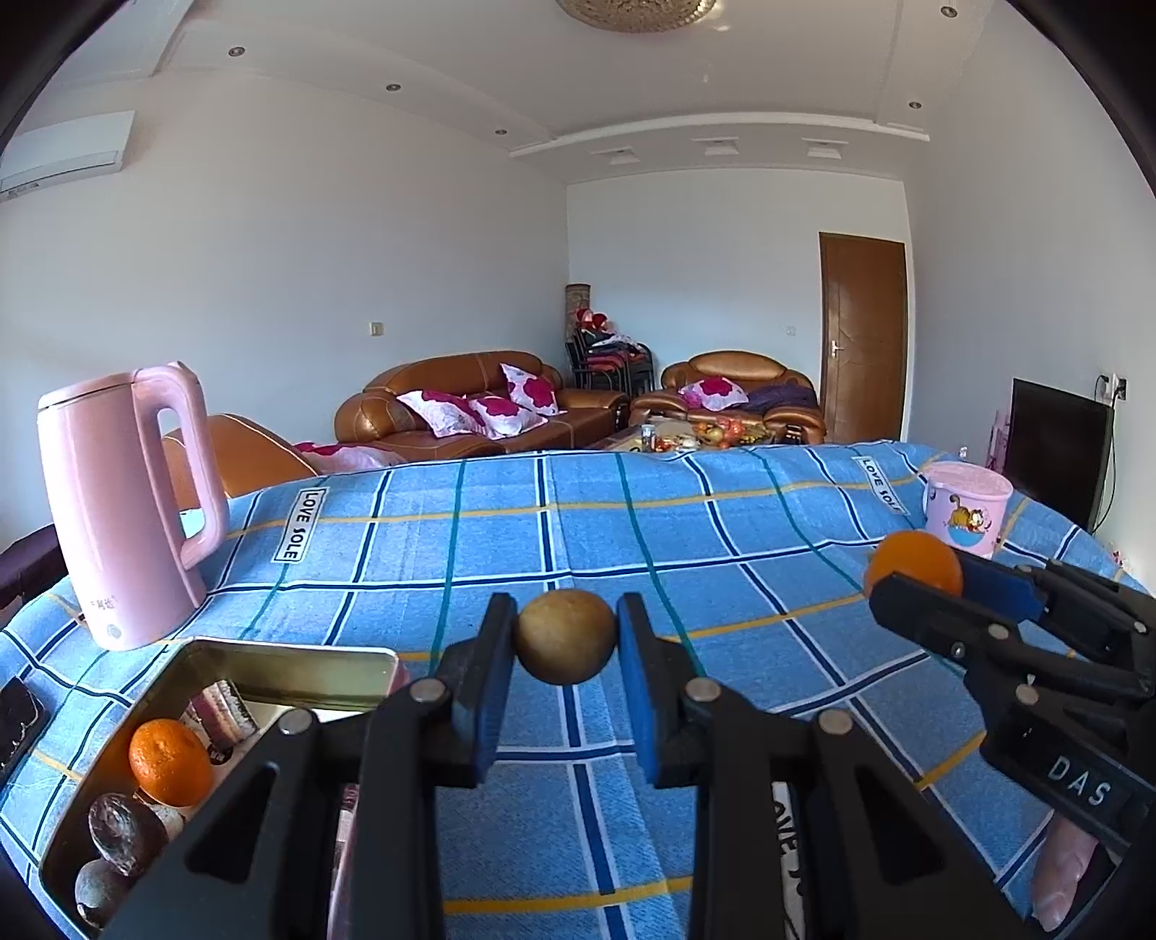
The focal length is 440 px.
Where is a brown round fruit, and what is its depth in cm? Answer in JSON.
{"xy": [568, 631], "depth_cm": 10.4}
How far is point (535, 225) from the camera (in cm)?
368.6
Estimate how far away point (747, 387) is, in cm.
339.0
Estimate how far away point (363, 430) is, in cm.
218.2
